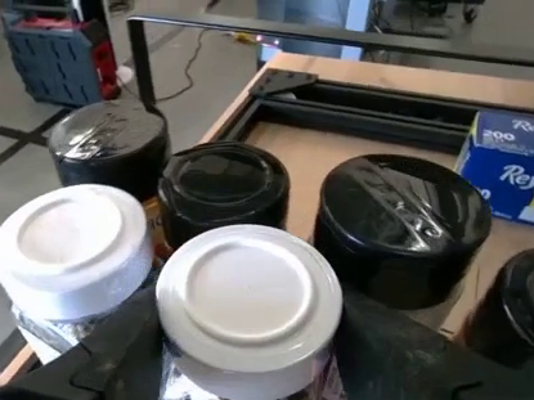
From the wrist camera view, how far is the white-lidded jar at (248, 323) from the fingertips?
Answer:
About 1.8 centimetres straight-line.
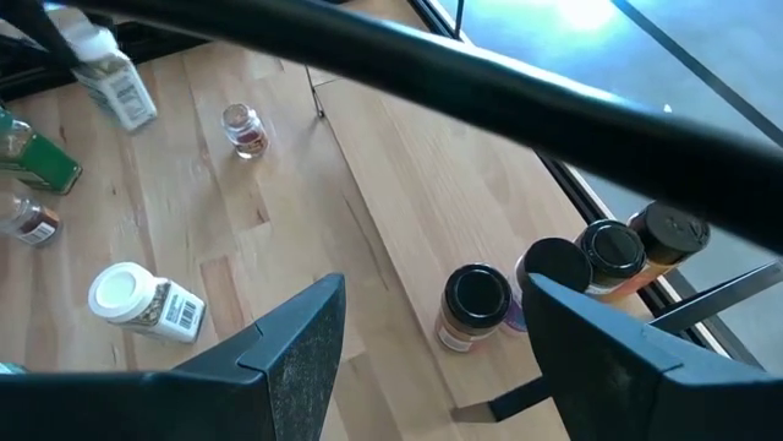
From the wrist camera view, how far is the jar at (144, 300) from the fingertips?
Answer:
About 29.8 centimetres straight-line.
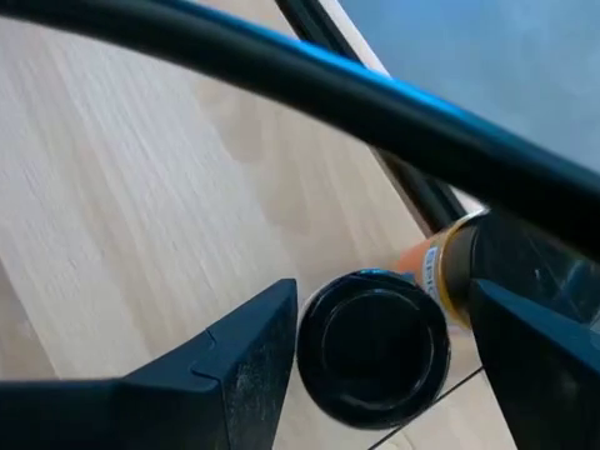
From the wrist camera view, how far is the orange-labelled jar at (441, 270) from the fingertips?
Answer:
About 3.2 centimetres straight-line.
